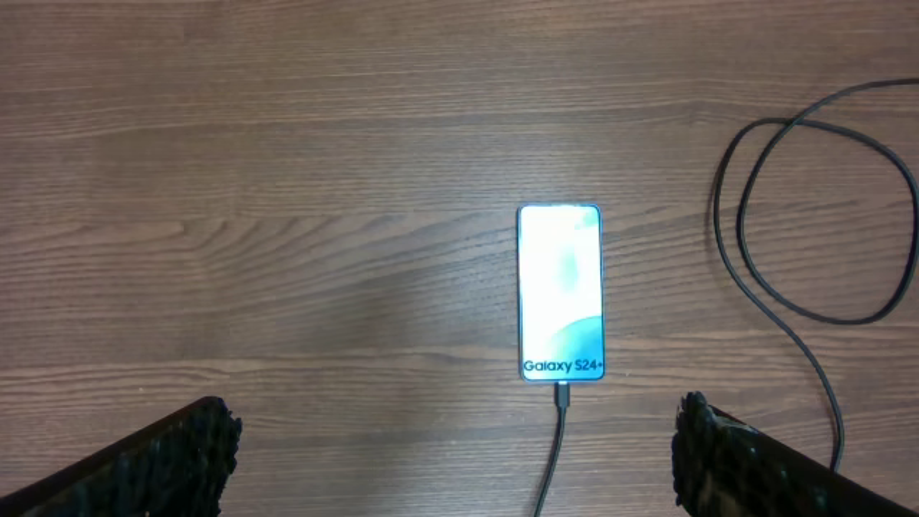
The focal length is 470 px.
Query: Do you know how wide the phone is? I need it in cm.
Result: 7.5
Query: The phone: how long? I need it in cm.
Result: 15.5
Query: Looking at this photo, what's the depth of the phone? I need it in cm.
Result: 41.9
